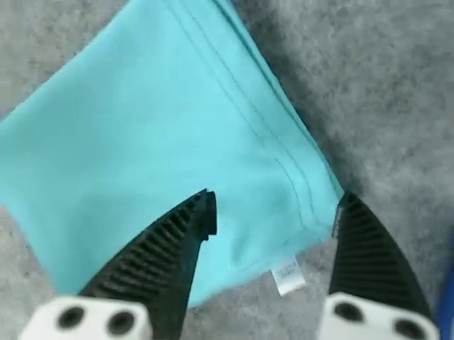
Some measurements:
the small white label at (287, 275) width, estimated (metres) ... 0.017
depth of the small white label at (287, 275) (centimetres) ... 18.0
